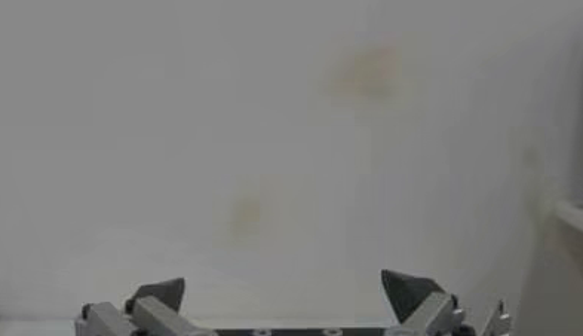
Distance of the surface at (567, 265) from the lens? 26.7 inches
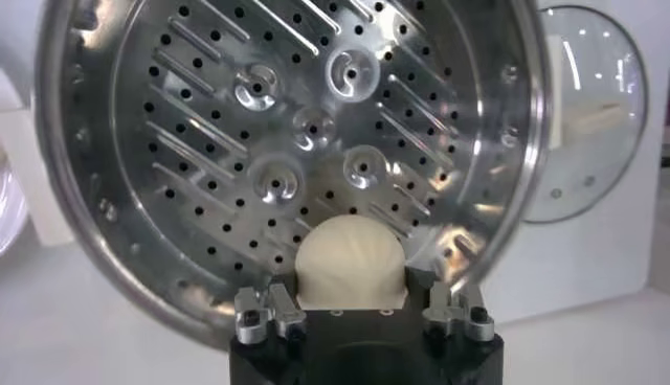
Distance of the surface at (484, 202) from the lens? 10.6 inches
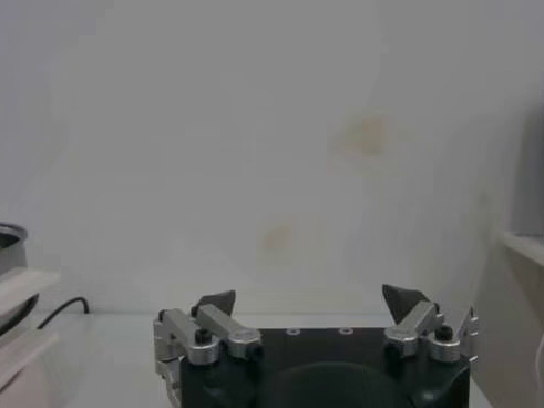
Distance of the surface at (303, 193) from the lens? 24.9 inches
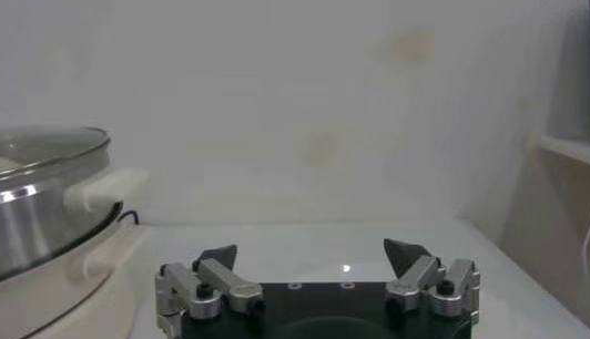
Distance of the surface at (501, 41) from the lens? 24.5 inches
